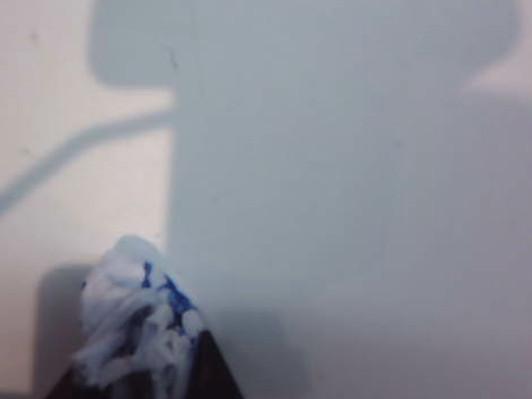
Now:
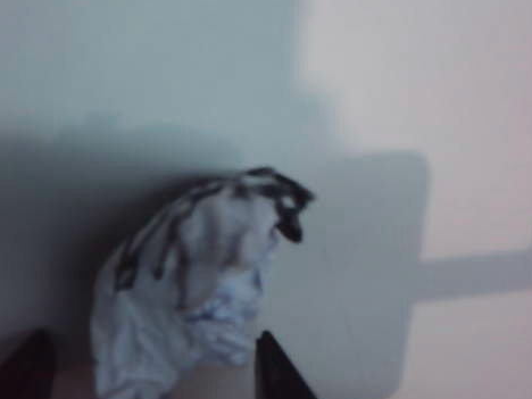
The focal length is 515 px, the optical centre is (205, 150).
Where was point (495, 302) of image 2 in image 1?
out of view
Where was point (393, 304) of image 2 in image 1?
out of view
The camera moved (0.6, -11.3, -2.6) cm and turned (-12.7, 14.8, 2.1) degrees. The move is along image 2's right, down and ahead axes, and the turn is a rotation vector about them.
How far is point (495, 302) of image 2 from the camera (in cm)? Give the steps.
In image 1: out of view, so can't triangulate
Depth ≈ 12.6 cm
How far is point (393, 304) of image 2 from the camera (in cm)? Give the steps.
In image 1: out of view, so can't triangulate
Depth ≈ 12.1 cm
